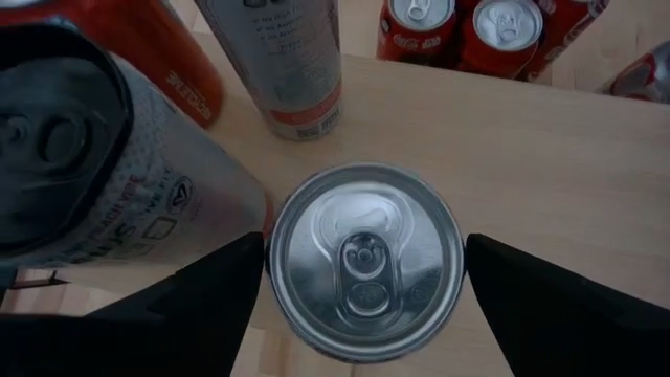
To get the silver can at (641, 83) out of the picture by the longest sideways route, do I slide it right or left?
Left
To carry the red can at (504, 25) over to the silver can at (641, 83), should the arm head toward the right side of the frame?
Yes
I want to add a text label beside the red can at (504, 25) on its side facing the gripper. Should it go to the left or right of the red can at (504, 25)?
Left
